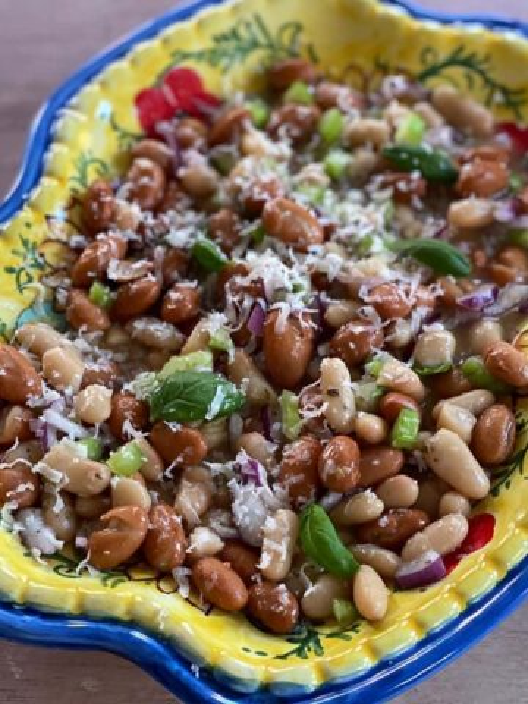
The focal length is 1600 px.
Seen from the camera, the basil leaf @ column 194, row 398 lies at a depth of 32.9 cm.
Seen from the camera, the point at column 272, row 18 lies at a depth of 41.2 cm.
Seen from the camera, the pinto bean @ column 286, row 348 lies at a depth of 33.8 cm.
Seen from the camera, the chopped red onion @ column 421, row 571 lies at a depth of 31.1 cm.
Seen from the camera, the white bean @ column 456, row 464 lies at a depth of 32.1 cm.
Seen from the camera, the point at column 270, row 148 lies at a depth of 38.8 cm.
